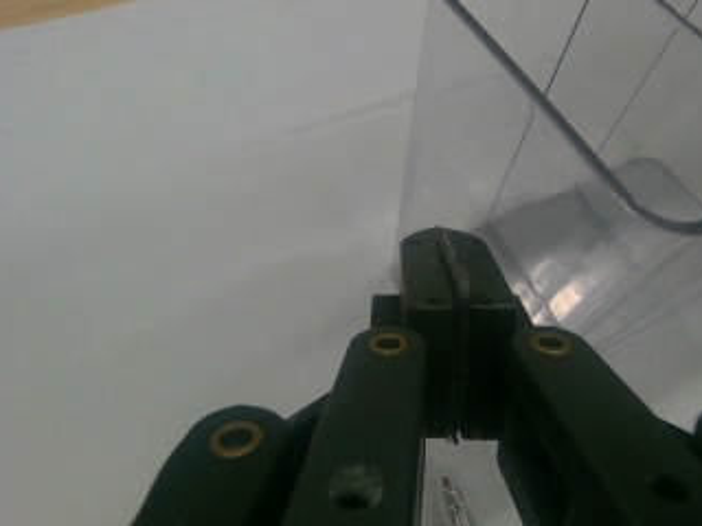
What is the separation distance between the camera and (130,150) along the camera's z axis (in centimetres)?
19.3

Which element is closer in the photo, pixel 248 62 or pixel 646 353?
pixel 646 353

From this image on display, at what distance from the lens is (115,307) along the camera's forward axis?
6.28 inches

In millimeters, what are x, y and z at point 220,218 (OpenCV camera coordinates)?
(-47, -16, 177)

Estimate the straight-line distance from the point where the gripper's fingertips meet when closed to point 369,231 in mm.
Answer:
66

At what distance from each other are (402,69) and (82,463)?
193 mm

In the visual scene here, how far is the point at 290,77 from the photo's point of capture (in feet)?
0.703

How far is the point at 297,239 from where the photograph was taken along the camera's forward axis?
6.77 inches

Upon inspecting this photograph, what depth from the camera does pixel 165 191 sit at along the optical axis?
18.3 cm

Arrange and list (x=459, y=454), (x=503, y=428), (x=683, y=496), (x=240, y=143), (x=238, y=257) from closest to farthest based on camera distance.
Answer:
1. (x=683, y=496)
2. (x=503, y=428)
3. (x=459, y=454)
4. (x=238, y=257)
5. (x=240, y=143)

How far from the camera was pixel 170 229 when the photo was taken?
0.572 feet

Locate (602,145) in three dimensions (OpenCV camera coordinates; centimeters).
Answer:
(10.3, -4.8, 18.7)

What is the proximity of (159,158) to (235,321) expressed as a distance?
0.077 metres

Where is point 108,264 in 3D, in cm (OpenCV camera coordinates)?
(-8.1, 0.0, 16.8)

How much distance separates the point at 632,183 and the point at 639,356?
0.075 meters

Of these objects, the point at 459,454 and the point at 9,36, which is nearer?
the point at 459,454

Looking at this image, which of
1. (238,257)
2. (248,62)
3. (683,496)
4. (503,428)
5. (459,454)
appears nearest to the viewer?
(683,496)

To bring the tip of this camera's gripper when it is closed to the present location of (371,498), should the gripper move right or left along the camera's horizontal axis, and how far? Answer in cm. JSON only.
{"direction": "left", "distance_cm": 1.7}

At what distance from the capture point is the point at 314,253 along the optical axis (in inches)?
6.67

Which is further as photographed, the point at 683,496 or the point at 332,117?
the point at 332,117

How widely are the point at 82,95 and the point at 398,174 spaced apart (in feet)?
0.449

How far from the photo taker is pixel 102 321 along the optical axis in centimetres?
15.7

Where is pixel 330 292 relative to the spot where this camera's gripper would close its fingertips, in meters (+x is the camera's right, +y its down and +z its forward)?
(-0.026, 0.008, 0.051)

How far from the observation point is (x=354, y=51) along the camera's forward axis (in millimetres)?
224

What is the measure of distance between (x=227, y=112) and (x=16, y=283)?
0.098 meters

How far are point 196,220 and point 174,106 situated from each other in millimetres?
61

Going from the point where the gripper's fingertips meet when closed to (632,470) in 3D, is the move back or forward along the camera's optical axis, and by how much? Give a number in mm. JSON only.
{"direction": "back", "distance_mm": 63}
